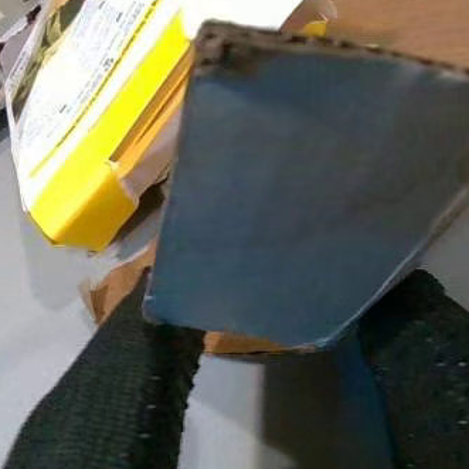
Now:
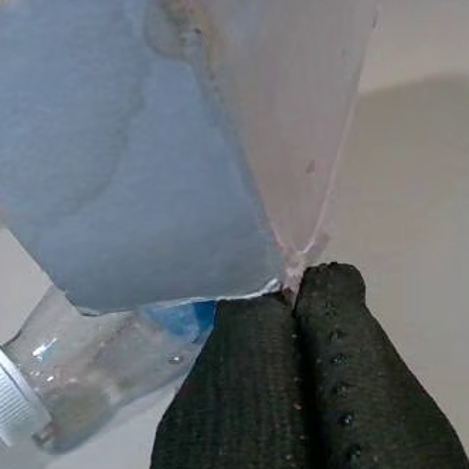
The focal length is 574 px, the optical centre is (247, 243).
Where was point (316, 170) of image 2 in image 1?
moved
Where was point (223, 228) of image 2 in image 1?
moved
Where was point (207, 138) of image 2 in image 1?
moved
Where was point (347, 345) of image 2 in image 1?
on the gripper
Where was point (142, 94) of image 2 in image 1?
moved
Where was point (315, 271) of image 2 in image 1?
on the gripper
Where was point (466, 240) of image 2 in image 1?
out of view
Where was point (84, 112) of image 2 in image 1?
moved
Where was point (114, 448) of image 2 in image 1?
out of view
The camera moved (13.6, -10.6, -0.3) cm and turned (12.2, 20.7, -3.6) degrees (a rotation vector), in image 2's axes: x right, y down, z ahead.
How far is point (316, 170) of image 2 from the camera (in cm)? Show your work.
Same point in image 1: it moved, so can't triangulate
Depth by eye: about 9.0 cm
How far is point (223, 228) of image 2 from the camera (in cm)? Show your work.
Same point in image 1: it moved, so can't triangulate
Depth by eye: about 7.5 cm
